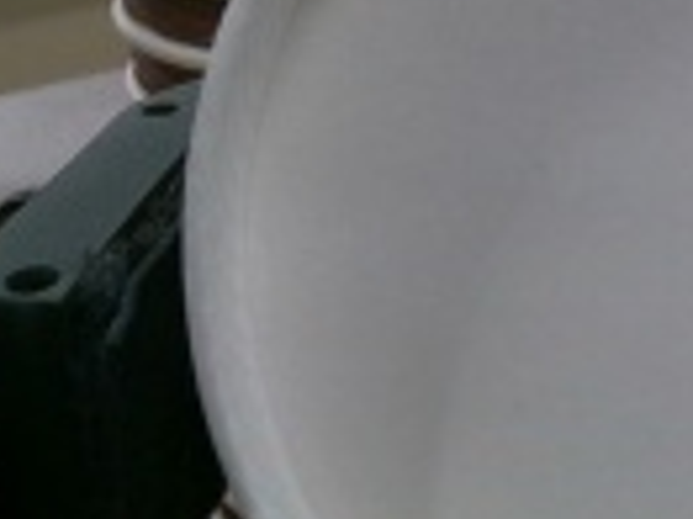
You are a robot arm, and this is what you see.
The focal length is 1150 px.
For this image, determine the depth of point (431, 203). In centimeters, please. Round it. 8 cm.
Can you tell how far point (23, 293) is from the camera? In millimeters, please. 79 mm.
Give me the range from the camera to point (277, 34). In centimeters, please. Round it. 8 cm.
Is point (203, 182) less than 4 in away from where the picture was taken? Yes.
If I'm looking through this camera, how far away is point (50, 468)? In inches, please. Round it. 3 in.
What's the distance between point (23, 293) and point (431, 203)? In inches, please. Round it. 1 in.
